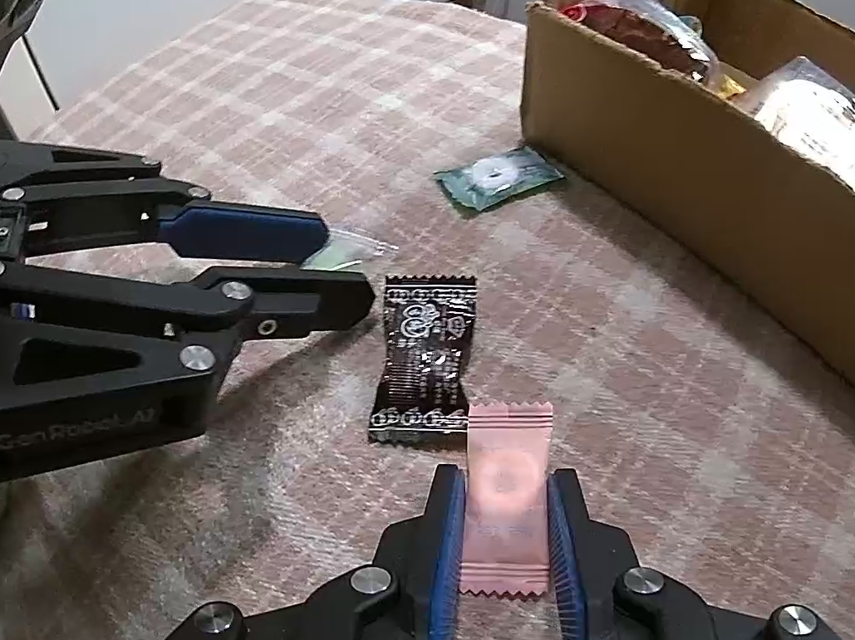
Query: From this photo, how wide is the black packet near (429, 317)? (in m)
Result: To fit around the black packet near (429, 317), the fingers should spread 0.023 metres.
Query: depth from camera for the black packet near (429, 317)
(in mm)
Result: From the viewpoint of this photo, the black packet near (429, 317) is 148 millimetres away.
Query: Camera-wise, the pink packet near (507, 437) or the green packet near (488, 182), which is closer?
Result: Checking the pink packet near (507, 437) against the green packet near (488, 182), the one with less depth is the pink packet.
